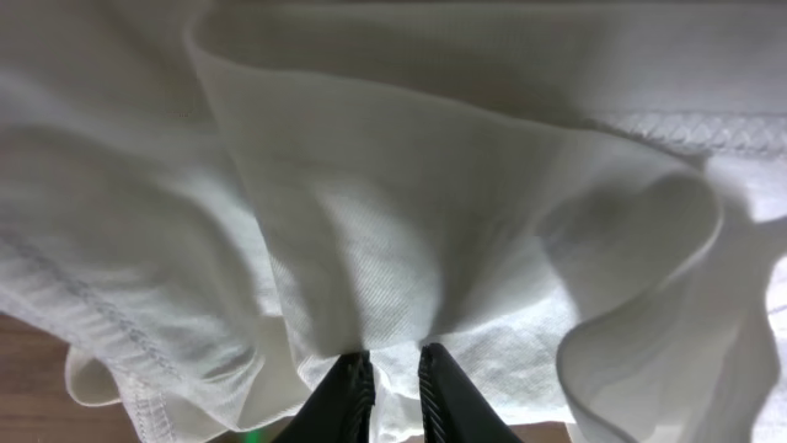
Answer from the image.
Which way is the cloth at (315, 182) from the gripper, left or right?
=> Left
